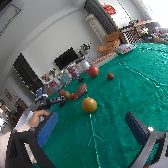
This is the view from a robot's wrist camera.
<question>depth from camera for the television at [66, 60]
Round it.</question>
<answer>About 294 cm from the camera.</answer>
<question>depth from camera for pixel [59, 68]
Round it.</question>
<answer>About 306 cm from the camera.</answer>
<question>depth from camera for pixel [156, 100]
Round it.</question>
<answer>About 14 cm from the camera.</answer>
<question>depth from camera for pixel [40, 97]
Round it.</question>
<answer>About 30 cm from the camera.</answer>
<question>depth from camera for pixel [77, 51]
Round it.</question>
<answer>About 288 cm from the camera.</answer>
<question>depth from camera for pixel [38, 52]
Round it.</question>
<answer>About 271 cm from the camera.</answer>
